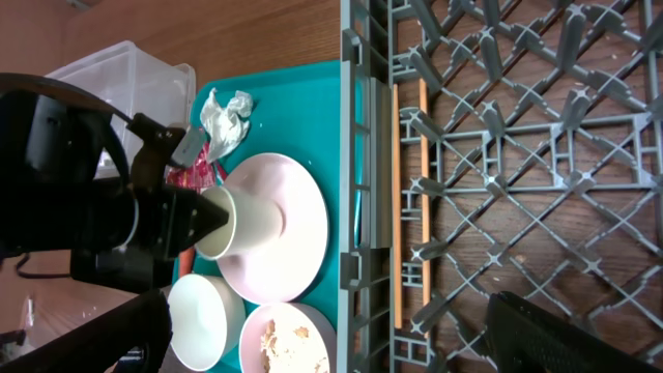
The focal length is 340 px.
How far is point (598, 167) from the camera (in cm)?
25.9
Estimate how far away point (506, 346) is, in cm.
8.5
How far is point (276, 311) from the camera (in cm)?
38.5
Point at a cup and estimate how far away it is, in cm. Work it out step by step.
Pixel: (252, 229)
Endpoints: (237, 254), (243, 190)
Span in the image = √((243 - 237)² + (254 - 190)²) = 64 px
Actual span ≈ 7.1 cm
Depth = focal length · actual span / span in the image = 340 · 7.1 / 64 = 37.7 cm
